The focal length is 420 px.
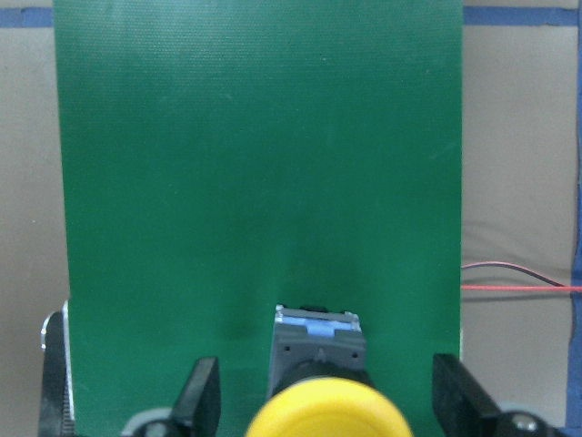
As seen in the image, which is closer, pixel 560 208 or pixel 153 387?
pixel 153 387

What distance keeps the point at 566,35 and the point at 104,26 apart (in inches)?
9.09

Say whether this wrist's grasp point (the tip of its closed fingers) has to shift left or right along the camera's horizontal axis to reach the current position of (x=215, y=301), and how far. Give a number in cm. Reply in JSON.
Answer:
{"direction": "left", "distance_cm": 4.1}

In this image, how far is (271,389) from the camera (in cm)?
15.1

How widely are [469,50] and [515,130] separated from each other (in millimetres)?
50

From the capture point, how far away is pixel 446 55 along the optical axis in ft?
0.50

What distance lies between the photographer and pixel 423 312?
6.34 inches

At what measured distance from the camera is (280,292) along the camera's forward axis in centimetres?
16.0

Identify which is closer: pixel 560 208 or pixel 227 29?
pixel 227 29

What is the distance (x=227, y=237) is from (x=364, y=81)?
76 mm

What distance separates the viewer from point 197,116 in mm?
153

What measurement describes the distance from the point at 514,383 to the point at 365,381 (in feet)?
0.51

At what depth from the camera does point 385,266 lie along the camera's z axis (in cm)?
16.0

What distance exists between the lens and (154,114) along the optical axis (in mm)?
153

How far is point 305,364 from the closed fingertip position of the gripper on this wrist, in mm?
19

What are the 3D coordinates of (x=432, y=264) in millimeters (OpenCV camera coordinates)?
(53, 17, 160)

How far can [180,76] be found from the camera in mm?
152

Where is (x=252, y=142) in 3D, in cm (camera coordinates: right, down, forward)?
(-1.5, -2.8, 15.5)

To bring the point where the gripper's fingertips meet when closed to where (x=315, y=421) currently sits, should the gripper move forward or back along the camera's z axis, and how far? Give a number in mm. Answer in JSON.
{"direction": "back", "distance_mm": 43}

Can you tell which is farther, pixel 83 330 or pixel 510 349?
pixel 510 349

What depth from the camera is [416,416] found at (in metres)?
0.14

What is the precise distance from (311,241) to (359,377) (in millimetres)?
50

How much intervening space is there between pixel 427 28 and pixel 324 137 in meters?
0.05

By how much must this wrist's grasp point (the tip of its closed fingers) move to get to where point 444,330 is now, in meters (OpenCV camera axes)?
(0.046, -0.016, 0.001)

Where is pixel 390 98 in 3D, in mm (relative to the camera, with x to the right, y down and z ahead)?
(36, -44, 155)
